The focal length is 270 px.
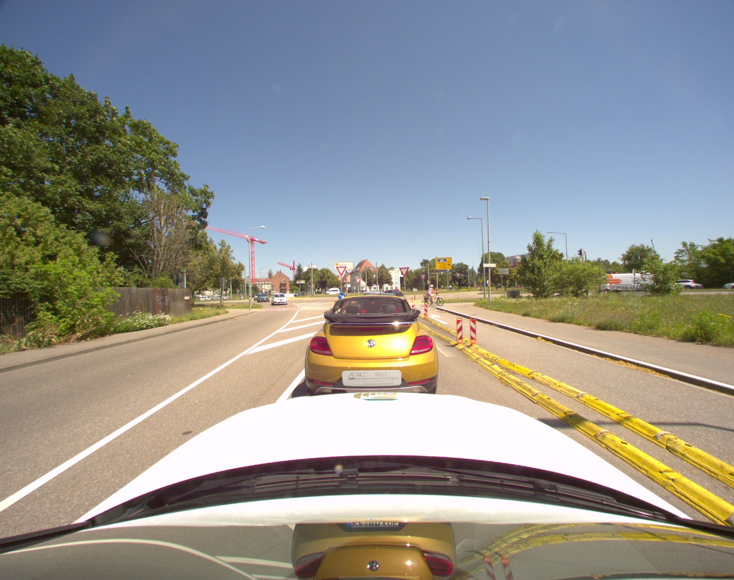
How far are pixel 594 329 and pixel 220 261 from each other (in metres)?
39.0

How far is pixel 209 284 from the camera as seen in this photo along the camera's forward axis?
40.6 metres

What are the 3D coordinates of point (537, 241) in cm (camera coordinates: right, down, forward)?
(1394, -390, 2319)

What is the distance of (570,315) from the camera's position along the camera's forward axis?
10.5m

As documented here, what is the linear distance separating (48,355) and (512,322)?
49.5 feet

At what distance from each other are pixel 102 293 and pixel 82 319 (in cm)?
119

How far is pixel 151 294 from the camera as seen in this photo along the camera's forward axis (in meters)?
14.9

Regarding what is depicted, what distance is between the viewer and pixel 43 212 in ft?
37.5

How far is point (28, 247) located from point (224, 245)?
27.5 metres

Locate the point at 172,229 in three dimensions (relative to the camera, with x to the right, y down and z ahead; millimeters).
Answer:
(-12997, -3797, 17906)

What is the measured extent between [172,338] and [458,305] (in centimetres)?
1964

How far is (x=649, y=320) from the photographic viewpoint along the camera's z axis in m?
7.68

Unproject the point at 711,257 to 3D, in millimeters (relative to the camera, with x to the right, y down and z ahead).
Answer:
(52686, -4750, 42670)

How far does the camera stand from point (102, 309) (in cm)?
1049

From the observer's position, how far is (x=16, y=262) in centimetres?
993

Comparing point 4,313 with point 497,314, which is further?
point 497,314

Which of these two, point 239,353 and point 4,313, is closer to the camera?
point 239,353

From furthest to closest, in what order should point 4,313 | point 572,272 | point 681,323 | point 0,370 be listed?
point 572,272 > point 4,313 > point 681,323 > point 0,370

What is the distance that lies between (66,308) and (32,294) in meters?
0.97

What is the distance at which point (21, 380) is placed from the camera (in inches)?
216

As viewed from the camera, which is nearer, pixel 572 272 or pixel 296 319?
pixel 296 319

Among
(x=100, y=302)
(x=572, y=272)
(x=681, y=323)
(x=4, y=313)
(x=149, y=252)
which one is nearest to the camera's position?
(x=681, y=323)

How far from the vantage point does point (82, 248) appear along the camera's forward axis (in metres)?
12.3
